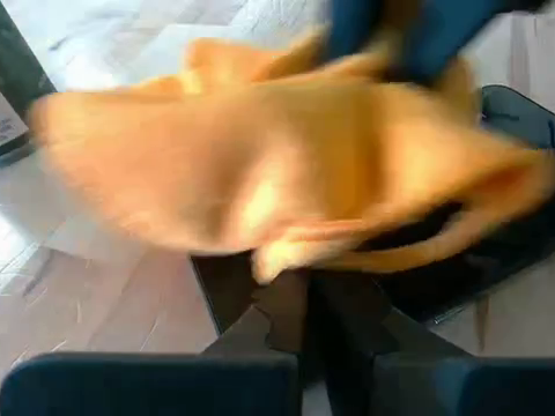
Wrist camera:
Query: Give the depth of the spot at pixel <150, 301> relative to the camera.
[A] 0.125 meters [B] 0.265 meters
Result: A
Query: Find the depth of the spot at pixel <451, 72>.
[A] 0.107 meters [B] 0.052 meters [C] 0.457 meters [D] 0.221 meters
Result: A
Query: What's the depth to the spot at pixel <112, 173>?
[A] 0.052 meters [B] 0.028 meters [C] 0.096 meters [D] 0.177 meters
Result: C
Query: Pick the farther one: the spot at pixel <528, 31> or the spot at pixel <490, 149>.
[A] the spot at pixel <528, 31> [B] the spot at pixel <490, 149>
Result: A
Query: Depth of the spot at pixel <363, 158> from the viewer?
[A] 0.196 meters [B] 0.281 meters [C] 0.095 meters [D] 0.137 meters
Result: C
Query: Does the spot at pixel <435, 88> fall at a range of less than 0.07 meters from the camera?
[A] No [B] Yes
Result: A
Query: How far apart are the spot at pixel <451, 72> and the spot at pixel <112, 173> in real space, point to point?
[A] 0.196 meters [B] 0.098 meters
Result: B
